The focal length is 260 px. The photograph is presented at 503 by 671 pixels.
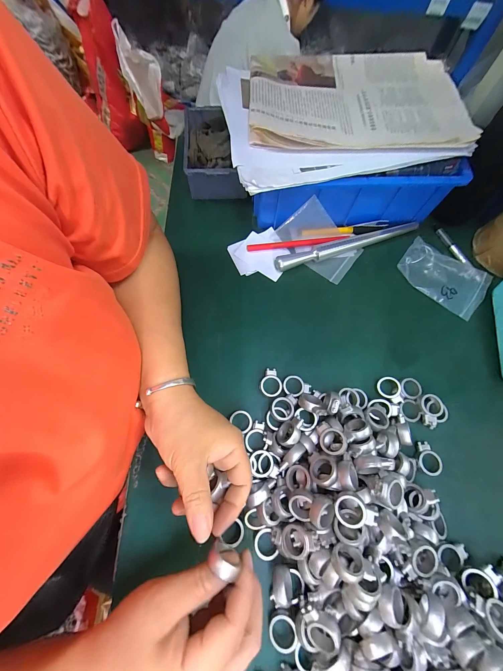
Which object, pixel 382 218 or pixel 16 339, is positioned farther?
pixel 382 218

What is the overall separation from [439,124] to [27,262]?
46.1 cm

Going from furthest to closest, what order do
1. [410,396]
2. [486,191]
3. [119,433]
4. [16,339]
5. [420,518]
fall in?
[486,191] → [410,396] → [420,518] → [119,433] → [16,339]

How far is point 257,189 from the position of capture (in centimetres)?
31.0

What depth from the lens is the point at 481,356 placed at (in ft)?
1.11

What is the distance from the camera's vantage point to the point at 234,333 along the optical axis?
33.8 centimetres

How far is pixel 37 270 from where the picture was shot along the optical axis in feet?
0.42

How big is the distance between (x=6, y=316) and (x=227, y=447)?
0.553 ft

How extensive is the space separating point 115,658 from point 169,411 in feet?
0.49

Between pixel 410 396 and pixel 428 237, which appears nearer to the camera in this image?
pixel 410 396

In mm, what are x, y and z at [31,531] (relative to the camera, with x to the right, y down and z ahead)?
(-139, 124, 162)

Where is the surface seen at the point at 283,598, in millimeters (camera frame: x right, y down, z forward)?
(27, 224, 218)

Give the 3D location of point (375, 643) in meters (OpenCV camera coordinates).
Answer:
(0.096, 0.239, 0.198)

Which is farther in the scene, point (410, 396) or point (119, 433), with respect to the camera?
point (410, 396)

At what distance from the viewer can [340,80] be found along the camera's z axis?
0.36 meters

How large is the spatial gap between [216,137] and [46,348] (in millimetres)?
379

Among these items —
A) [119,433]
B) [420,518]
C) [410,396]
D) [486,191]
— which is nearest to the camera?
[119,433]

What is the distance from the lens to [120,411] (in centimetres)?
21.0

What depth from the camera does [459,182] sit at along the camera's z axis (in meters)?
0.33

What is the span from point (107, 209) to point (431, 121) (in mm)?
403

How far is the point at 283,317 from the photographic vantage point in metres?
0.35

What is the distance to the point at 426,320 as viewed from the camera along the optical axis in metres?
0.35

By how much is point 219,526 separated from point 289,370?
17.6cm
